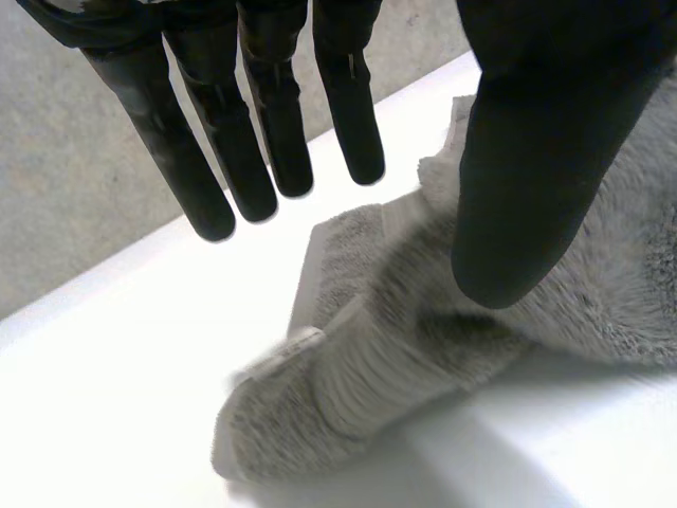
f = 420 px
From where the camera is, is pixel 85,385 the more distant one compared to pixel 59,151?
Nope.
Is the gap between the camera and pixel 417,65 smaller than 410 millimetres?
Nope.
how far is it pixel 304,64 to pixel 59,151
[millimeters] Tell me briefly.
Approximately 420 millimetres.
